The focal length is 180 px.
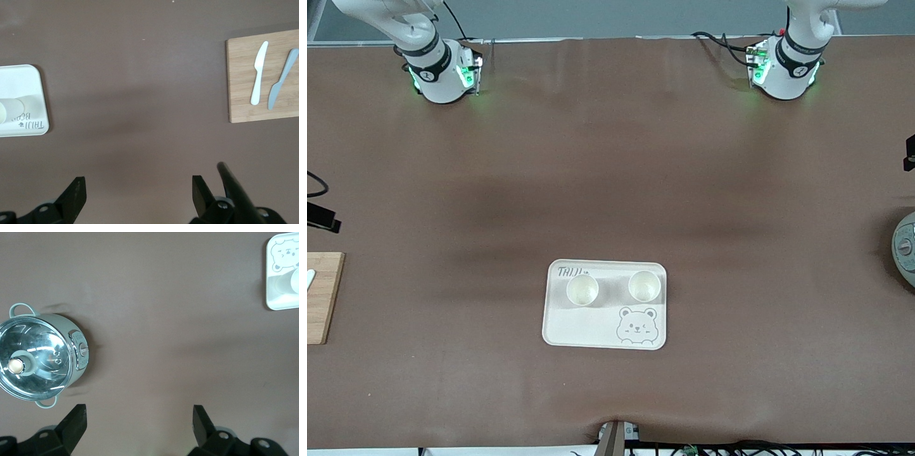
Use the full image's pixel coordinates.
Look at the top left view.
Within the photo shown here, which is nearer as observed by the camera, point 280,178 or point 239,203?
point 239,203

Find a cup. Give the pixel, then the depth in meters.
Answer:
(9,110), 0.566 meters

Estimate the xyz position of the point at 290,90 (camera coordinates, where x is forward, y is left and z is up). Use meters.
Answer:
(0.502, -0.393, 0.062)

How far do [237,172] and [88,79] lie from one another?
0.55 metres

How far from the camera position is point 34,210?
0.10 meters

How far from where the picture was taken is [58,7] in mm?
503

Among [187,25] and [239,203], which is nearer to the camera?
[239,203]

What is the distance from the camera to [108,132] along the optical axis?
0.57m

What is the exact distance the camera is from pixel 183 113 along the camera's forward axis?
1.788 ft

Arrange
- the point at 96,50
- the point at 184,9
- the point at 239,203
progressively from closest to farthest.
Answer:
the point at 239,203 < the point at 184,9 < the point at 96,50

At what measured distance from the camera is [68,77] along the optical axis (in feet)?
1.78

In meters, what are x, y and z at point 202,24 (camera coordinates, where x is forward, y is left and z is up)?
(0.493, -0.144, 0.243)

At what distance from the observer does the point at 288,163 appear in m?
0.56

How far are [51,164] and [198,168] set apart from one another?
486 mm

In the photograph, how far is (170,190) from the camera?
0.60 m

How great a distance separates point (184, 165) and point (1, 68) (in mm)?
638

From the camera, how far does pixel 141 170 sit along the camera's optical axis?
589 mm

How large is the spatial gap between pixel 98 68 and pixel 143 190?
422 mm
